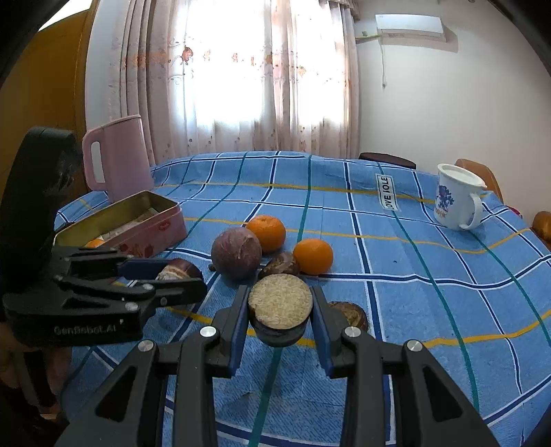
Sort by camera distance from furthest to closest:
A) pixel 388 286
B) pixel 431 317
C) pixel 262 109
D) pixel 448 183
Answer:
pixel 262 109 → pixel 448 183 → pixel 388 286 → pixel 431 317

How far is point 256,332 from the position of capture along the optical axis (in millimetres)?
111

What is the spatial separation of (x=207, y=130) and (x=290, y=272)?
1226mm

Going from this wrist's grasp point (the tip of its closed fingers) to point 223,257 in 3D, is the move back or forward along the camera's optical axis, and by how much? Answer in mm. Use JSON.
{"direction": "forward", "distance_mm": 47}

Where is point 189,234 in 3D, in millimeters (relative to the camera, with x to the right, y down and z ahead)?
(-122, -3, 276)

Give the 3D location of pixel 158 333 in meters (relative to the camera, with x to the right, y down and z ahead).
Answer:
(-0.097, 0.079, 0.140)

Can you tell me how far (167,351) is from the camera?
6.6 centimetres

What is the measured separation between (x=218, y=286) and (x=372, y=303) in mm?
141

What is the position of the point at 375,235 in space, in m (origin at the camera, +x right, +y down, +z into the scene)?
(0.130, -0.002, 0.259)

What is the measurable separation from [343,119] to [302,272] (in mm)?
2218

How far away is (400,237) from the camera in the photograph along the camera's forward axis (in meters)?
0.25

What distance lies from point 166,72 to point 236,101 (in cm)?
51.1

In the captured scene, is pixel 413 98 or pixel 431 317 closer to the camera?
pixel 431 317

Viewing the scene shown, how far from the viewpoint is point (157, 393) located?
4.9cm

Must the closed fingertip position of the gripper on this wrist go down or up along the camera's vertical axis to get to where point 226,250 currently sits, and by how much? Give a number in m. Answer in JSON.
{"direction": "up", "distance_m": 0.025}

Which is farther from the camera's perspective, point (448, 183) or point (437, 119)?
point (437, 119)

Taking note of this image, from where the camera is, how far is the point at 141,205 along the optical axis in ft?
1.08

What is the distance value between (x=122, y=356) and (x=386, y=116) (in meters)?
2.69

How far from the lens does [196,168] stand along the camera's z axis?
0.48 meters

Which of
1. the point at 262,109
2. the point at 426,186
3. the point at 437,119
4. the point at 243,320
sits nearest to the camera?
the point at 243,320

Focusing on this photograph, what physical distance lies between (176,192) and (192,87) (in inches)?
34.86

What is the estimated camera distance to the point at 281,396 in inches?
4.05

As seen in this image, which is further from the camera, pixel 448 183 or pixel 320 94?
pixel 320 94

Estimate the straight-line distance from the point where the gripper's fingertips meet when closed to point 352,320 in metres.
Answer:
0.06

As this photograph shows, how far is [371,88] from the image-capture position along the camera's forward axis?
72.52 inches

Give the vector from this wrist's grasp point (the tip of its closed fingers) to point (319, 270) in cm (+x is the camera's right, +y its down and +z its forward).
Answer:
(3.8, -0.5, 6.3)

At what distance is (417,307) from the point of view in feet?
0.49
